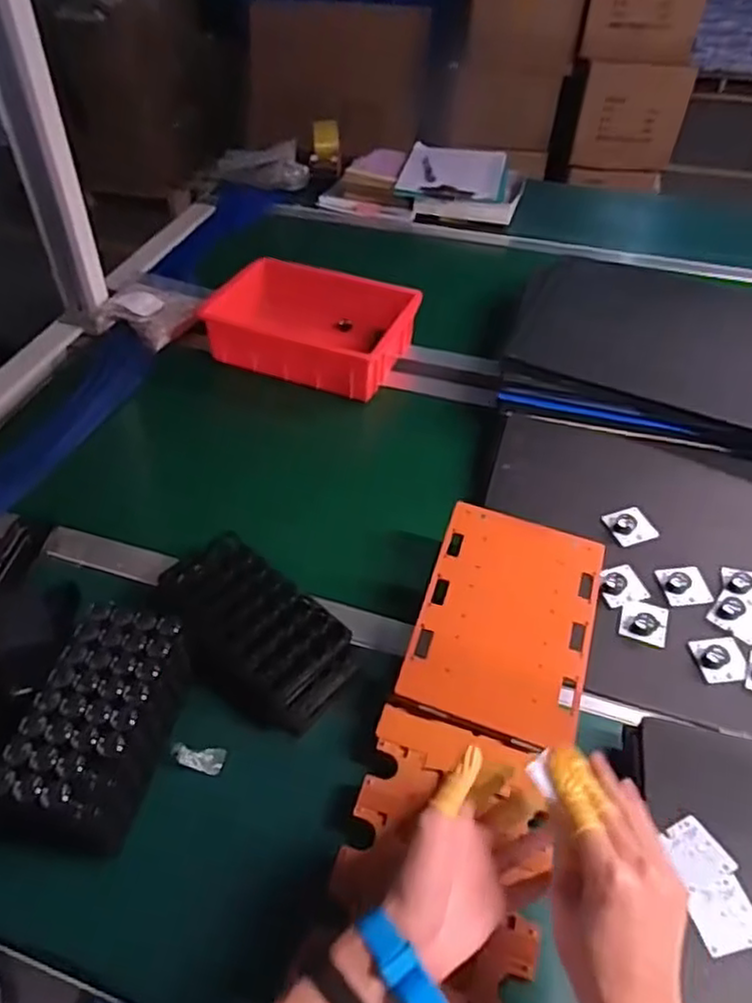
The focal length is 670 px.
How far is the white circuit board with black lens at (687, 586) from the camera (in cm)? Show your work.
Edges: (654, 573), (713, 601)
Actual size ≈ 7.2 cm
Size in pixels = √((713 − 654)² + (601 − 573)²) = 65 px
Distance from the camera = focal length × actual size ÷ size in pixels = 670 × 7.2 ÷ 65 = 74.2 cm
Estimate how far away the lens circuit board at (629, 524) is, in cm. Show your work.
Edges: (600, 519), (658, 535)
Actual size ≈ 7.1 cm
Size in pixels = √((658 − 600)² + (535 − 519)²) = 60 px
Distance from the camera = focal length × actual size ÷ size in pixels = 670 × 7.1 ÷ 60 = 79.3 cm
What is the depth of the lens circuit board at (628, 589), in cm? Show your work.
Edges: (600, 594), (642, 582)
Actual size ≈ 4.9 cm
Size in pixels = √((642 − 600)² + (594 − 582)²) = 44 px
Distance from the camera = focal length × actual size ÷ size in pixels = 670 × 4.9 ÷ 44 = 74.6 cm
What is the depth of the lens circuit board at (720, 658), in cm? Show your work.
Edges: (693, 660), (746, 660)
Actual size ≈ 5.4 cm
Size in pixels = 746 − 693 = 53 px
Distance from the camera = focal length × actual size ÷ size in pixels = 670 × 5.4 ÷ 53 = 68.3 cm
